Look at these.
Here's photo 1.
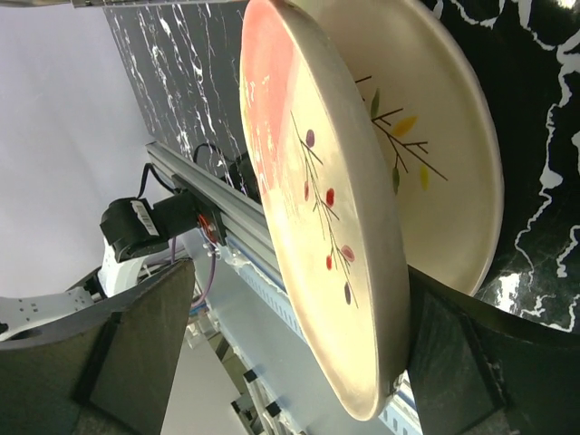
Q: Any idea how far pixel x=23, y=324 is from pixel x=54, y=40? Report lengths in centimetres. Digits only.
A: 50.7
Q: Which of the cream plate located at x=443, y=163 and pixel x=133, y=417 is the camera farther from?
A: cream plate located at x=443, y=163
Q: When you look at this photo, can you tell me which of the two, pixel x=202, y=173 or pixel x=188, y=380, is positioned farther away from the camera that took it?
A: pixel x=188, y=380
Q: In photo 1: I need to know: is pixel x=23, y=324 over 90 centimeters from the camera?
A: nope
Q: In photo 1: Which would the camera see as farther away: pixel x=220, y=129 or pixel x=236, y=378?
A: pixel x=236, y=378
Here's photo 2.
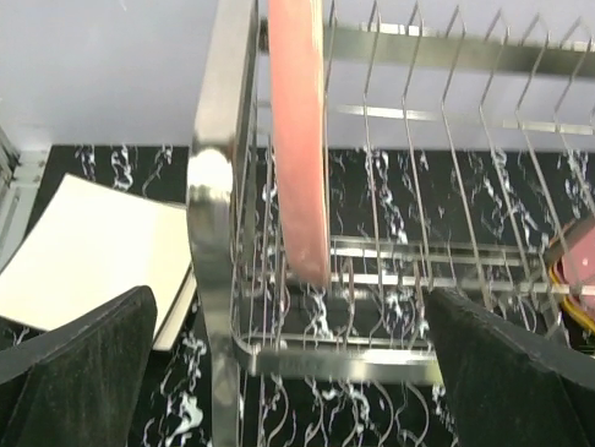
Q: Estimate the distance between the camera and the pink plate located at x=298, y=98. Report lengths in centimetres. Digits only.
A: 14.2
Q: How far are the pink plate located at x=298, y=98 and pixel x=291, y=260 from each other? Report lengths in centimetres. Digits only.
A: 6.9
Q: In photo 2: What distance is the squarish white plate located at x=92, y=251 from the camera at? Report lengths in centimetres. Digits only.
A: 60.8
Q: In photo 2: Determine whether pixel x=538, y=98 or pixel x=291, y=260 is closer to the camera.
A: pixel x=291, y=260
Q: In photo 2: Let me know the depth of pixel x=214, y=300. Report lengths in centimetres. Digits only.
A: 25.6
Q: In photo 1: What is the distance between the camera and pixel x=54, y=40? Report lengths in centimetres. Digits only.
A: 64.8
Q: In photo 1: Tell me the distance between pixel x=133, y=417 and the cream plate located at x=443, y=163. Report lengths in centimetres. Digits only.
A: 14.4
